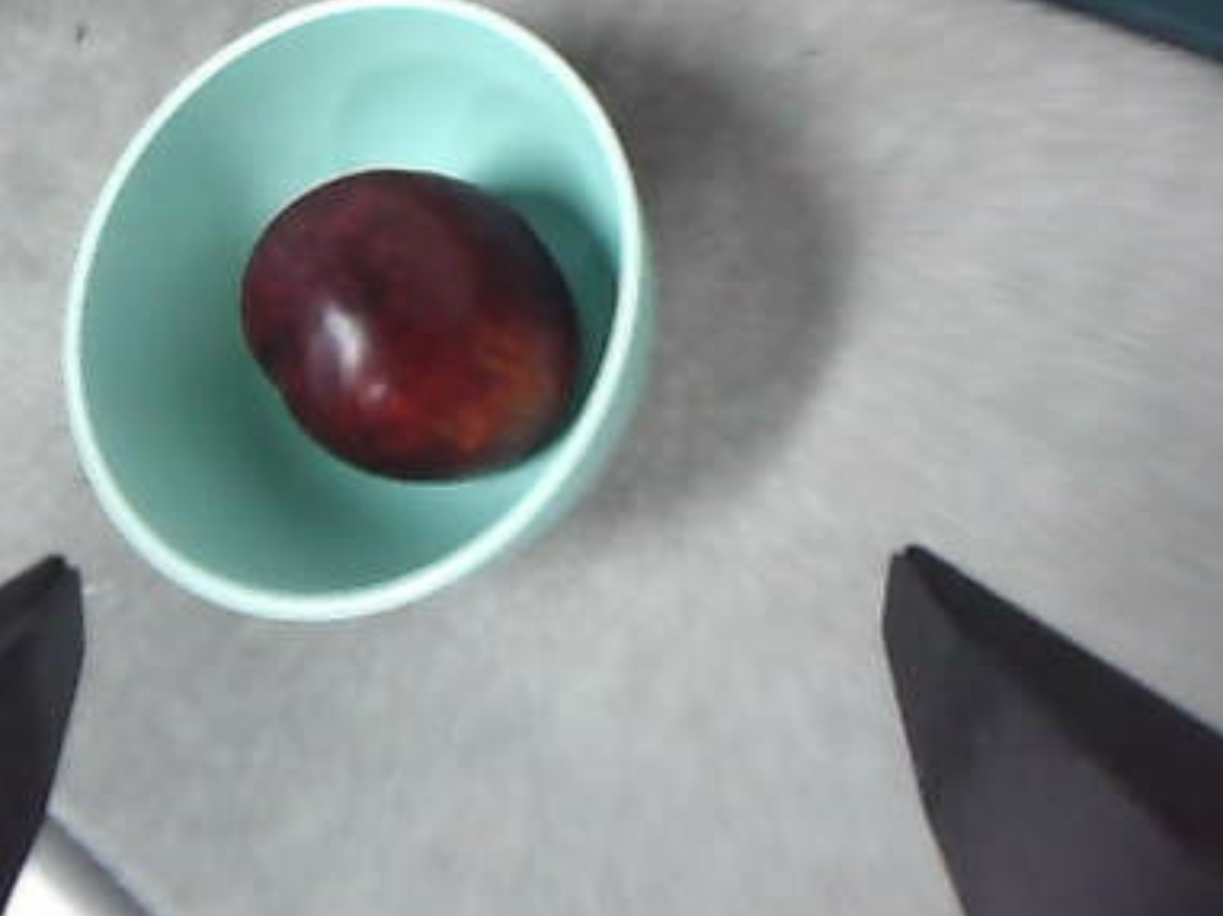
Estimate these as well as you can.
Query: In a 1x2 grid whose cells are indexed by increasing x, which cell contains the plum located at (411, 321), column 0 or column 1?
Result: column 0
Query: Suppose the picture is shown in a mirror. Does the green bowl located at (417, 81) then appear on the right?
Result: yes
